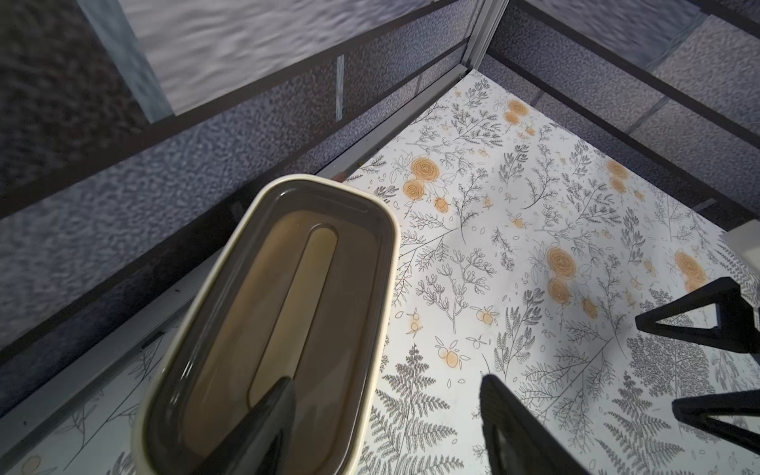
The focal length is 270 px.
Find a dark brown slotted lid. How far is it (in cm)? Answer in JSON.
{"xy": [289, 315], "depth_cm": 17.5}
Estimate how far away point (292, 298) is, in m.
0.180
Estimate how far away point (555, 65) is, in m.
0.507
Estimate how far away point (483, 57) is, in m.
0.573
